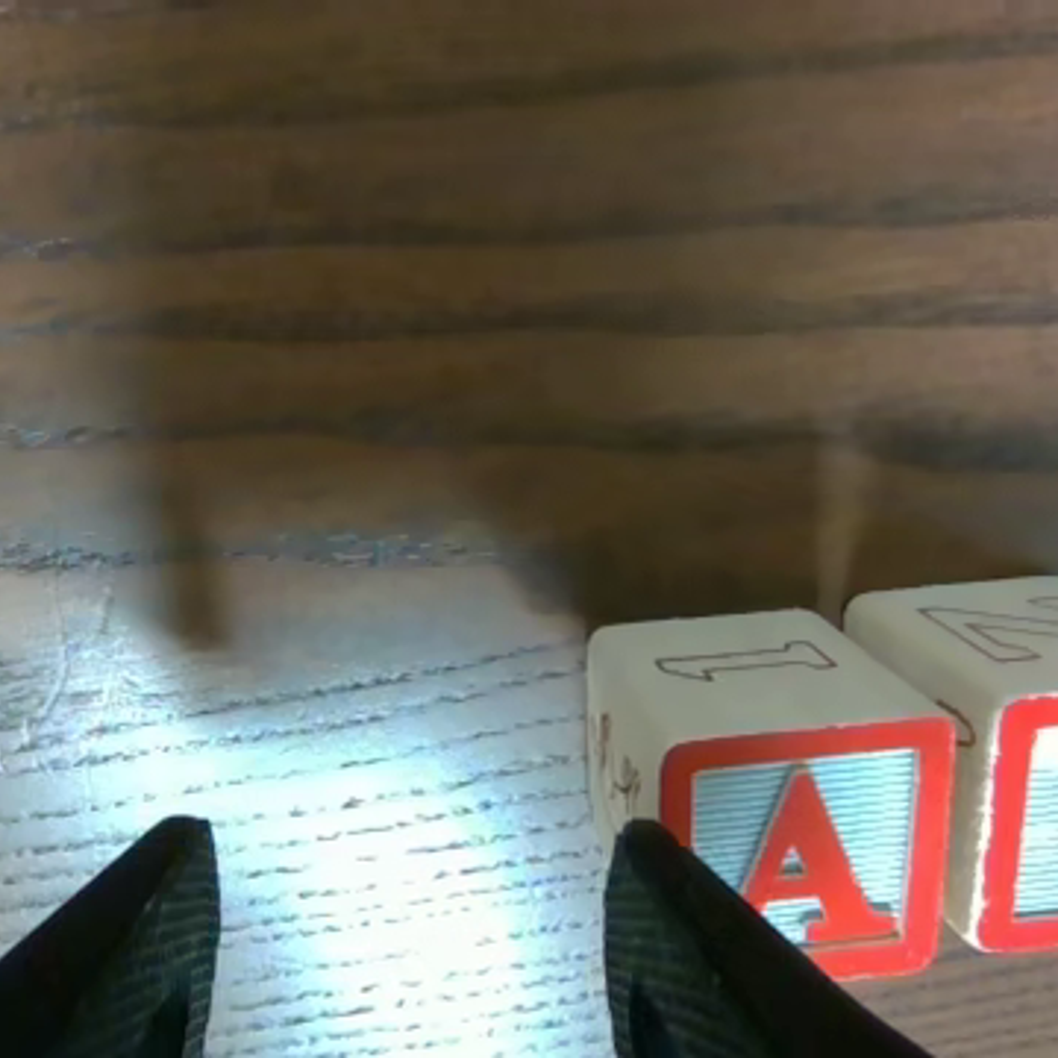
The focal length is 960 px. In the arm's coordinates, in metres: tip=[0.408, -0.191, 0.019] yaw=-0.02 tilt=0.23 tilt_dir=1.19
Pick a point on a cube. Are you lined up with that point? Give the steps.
Cube: pixel (768, 800)
Where the gripper would land: (379, 746)
Offset right in the image ≈ 0.037 m
Offset up in the image ≈ 0.008 m, ignoring height (the point only appears below the landing spot because of the viewpoint)
Image right, in the arm's axes = (cos(yaw), sin(yaw)) = (cos(-0.02), sin(-0.02)) = (1.000, -0.020)
Image up, in the arm's axes = (-sin(yaw), cos(yaw)) = (0.020, 1.000)
Move = offset right × image right + offset up × image up = 0.037 × (1.000, -0.020) + 0.008 × (0.020, 1.000) = (0.037, 0.007) m
Goal = tip + move = (0.408, -0.191) + (0.037, 0.007) = (0.445, -0.184) m
Length of the move = √(0.037² + 0.007²) = 0.038 m
Lined up (within 0.02 m)? 0.038 ≥ 0.02, so no
